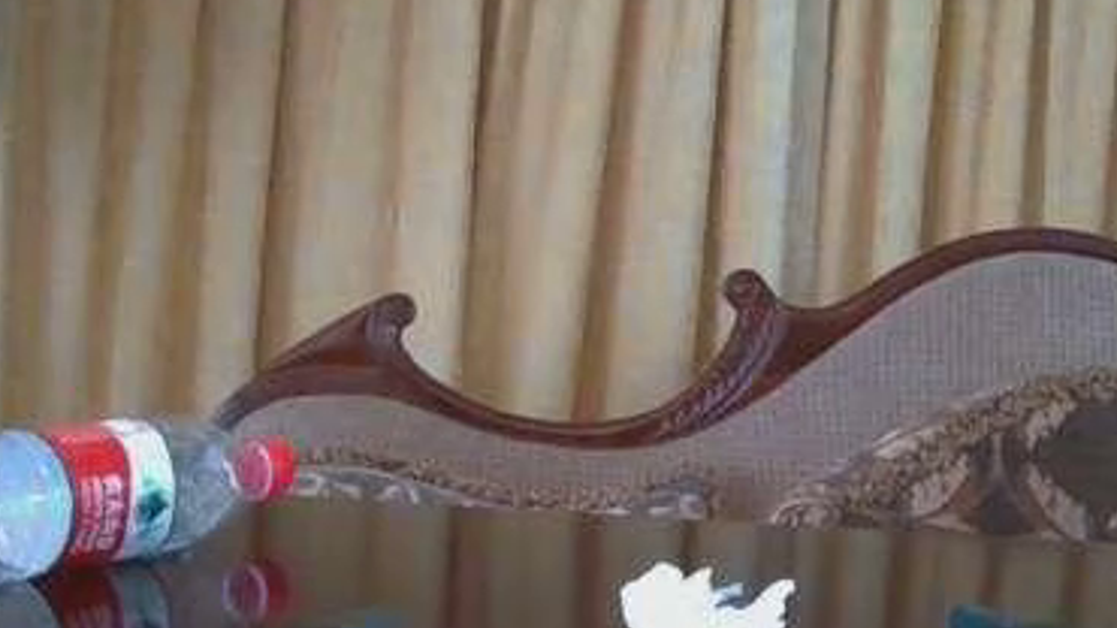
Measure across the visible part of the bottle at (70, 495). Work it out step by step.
True size ≈ 5.8 cm
Opposite edges: (60, 429), (82, 563)
Size in pixels = √((82 - 60)² + (563 - 429)²) = 136 px
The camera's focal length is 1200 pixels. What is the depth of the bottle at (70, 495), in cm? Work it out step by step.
Distance from the camera = focal length × true size / size in pixels = 1200 × 5.8 / 136 = 51.2 cm
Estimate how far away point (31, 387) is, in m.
2.324
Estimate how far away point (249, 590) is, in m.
0.506
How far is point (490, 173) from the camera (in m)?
2.397
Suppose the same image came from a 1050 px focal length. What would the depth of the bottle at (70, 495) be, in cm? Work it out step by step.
Distance from the camera = focal length × true size / size in pixels = 1050 × 5.8 / 136 = 44.8 cm
